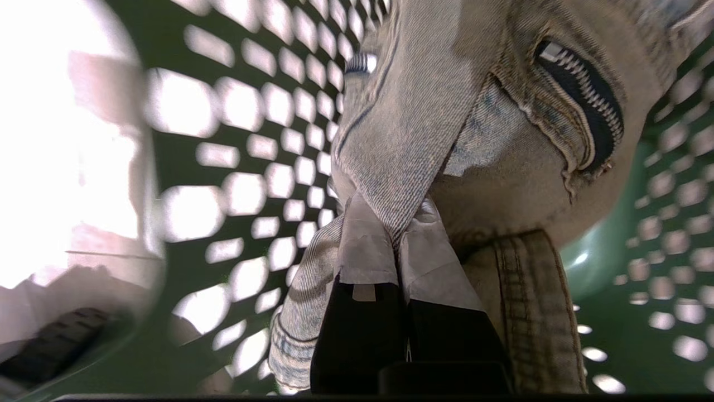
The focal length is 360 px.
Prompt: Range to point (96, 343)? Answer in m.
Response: Approximately 0.470 metres.

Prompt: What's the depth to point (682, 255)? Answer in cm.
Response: Approximately 27.8 centimetres.

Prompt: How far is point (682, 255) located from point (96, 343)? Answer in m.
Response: Approximately 0.641 metres.

